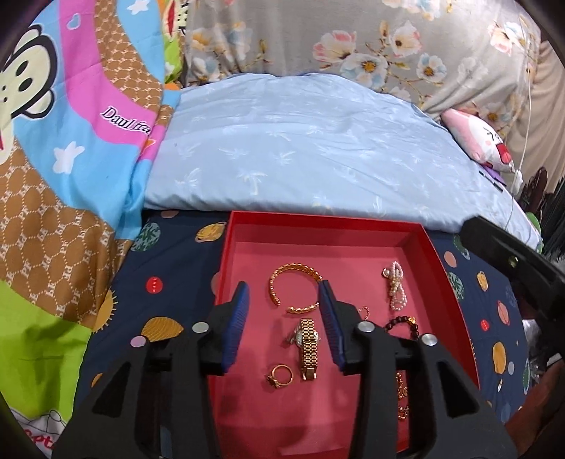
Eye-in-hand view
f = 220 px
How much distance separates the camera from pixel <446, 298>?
Maybe 18.2 centimetres.
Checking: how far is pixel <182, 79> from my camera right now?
I'd estimate 64.7 centimetres.
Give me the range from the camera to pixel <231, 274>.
22.1 centimetres from the camera.
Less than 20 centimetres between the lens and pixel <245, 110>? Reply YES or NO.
NO
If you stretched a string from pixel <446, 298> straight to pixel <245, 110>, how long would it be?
About 54.5 centimetres.
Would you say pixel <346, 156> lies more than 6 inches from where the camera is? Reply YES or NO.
YES
